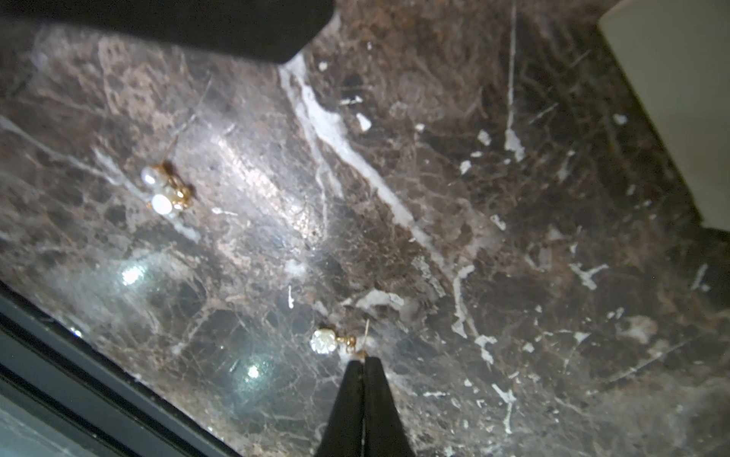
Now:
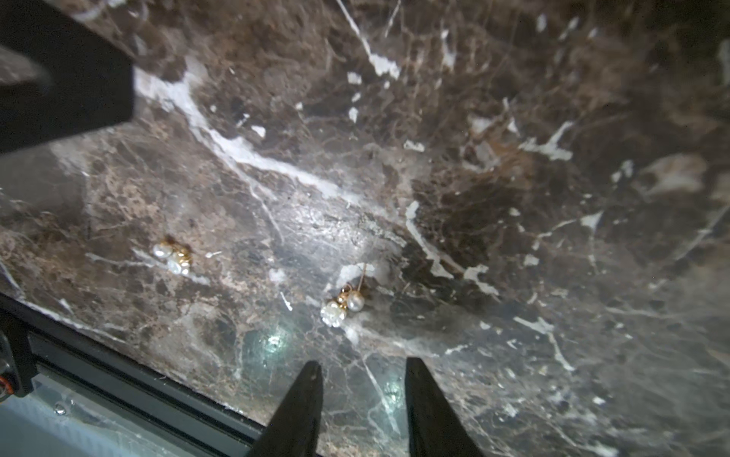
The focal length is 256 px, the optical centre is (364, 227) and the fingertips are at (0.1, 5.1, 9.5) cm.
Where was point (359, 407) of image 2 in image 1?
[312, 418]
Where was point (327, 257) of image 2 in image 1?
[363, 275]
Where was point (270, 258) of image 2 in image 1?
[298, 248]
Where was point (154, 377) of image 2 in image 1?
[33, 315]
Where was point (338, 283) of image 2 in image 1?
[360, 303]
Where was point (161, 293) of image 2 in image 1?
[112, 221]
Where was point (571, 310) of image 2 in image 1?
[533, 392]
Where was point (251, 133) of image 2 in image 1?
[353, 120]
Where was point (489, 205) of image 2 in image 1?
[525, 295]
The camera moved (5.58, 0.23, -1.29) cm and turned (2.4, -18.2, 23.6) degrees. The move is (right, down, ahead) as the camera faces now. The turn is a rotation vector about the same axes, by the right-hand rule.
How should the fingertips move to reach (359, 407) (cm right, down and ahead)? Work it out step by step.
In image 1: (312, 418)
Lens distortion: small
Without the rotation = (312, 418) rotated by (-2.4, 18.2, -23.6) degrees = (481, 430)
Parallax in x = 481 - 359 = 122 px
Pixels from centre = 481 - 364 = 117 px
Depth = (focal length × move right - pixels from centre × move ahead) / parallax = (256 × 5.58 - 117 × (-1.29)) / 122 = (1428.48 - (-150.93)) / 122 = 1579.41 / 122 = 12.9 cm
Right of the camera ≈ -0.3 cm
Down from the camera ≈ 8.4 cm
Offset = (right, down, depth) - fingertips = (-0.3, 8.4, 12.9) - (0.1, 5.1, 9.5) = (-0.4, 3.3, 3.4) cm
Between the fingers? no
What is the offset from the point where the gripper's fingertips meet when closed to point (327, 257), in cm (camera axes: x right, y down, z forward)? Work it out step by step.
In image 1: (363, 275)
Lens distortion: small
Without the rotation = (363, 275) rotated by (-2.4, 18.2, -23.6) degrees = (469, 268)
Parallax in x = 469 - 327 = 142 px
Pixels from centre = 469 - 364 = 105 px
Depth = (focal length × move right - pixels from centre × move ahead) / parallax = (256 × 5.58 - 105 × (-1.29)) / 142 = (1428.48 - (-135.45)) / 142 = 1563.93 / 142 = 11.0 cm
Right of the camera = (x - centre x) × depth / focal length = (327 - 364) × 11.0 / 256 = -1.6 cm
Down from the camera = (y - centre y) × depth / focal length = (257 - 227) × 11.0 / 256 = 1.3 cm
Offset = (right, down, depth) - fingertips = (-1.6, 1.3, 11.0) - (0.1, 5.1, 9.5) = (-1.7, -3.8, 1.5) cm
Between the fingers? no
